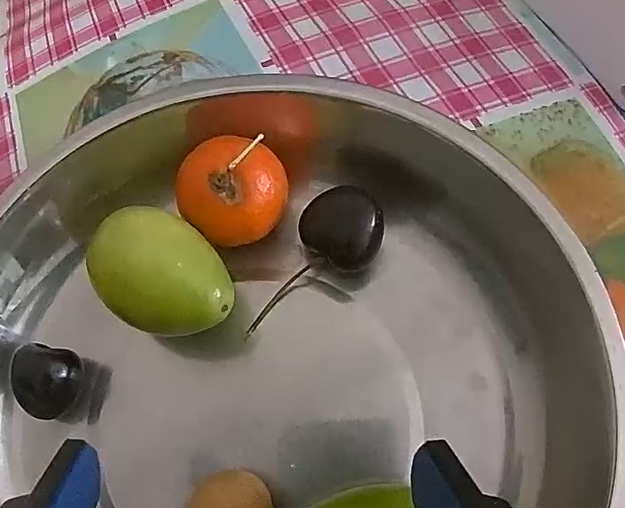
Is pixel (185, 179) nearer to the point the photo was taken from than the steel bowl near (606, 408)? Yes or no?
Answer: No.
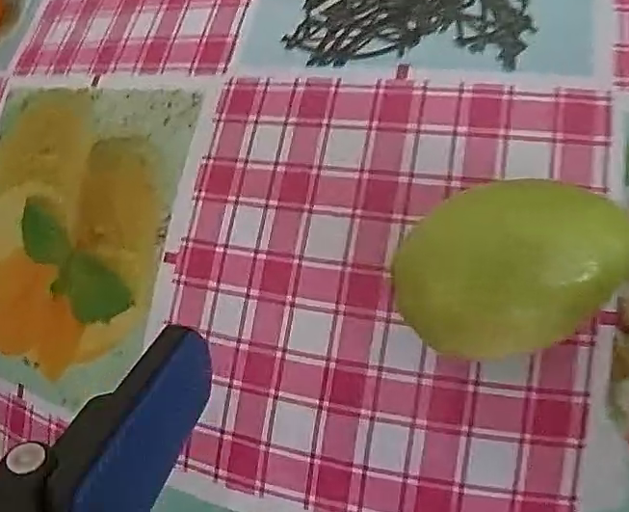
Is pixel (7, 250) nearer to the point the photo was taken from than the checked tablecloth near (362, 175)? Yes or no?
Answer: No.
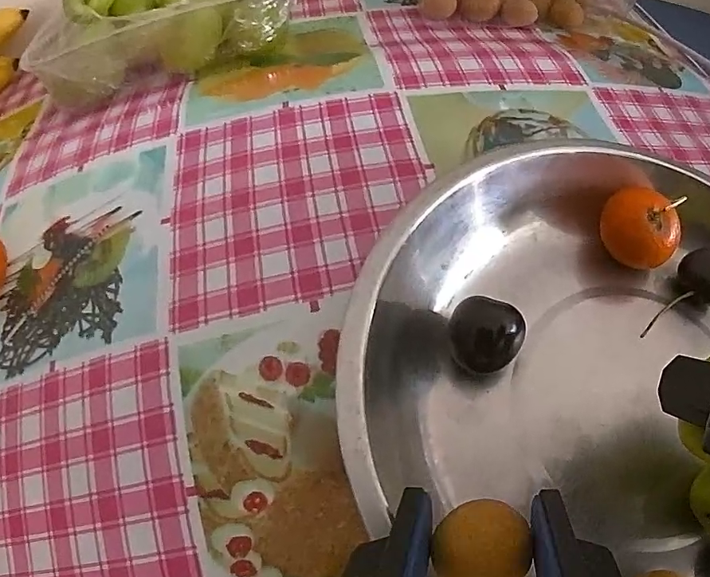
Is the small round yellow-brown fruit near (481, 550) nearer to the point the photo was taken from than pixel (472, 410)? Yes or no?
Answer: Yes.
